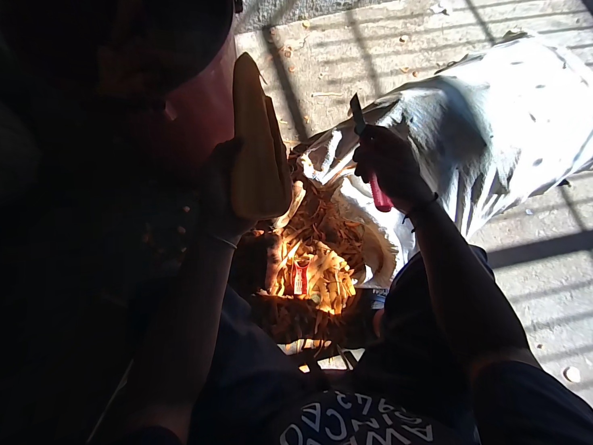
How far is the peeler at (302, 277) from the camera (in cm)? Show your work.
Opposite edges: (301, 258), (299, 295)
Real span ~ 12.2 cm
Span in pixels = sqrt((301 - 299)**2 + (295 - 258)**2) = 37 px
Focal length ~ 260 px
Distance from the camera = focal length * real span / span in pixels = 260 * 12.2 / 37 = 85.7 cm
